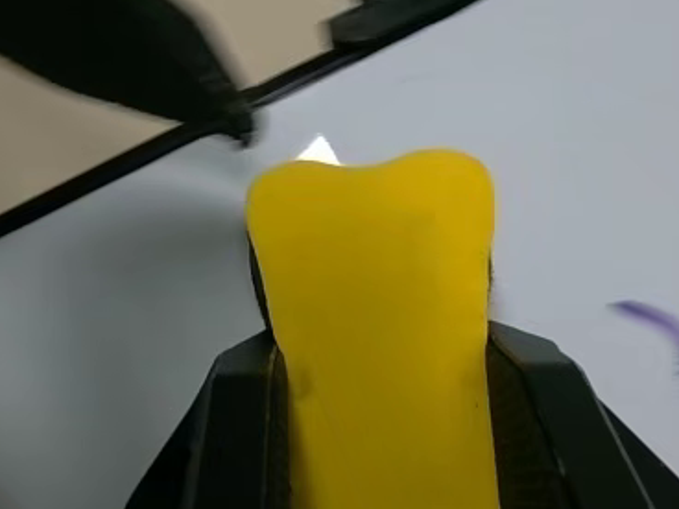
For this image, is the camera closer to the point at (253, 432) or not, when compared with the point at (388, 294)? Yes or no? yes
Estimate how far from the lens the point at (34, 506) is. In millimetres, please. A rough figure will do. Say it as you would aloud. one hundred ten millimetres
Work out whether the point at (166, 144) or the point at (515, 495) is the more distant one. the point at (166, 144)
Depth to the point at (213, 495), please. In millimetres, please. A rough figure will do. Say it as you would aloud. sixty-five millimetres
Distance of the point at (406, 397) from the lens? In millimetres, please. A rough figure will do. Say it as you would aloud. ninety-one millimetres
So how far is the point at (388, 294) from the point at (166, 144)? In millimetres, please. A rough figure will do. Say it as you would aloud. fifty-eight millimetres
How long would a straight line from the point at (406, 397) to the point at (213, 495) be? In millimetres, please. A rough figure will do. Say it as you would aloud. thirty-three millimetres
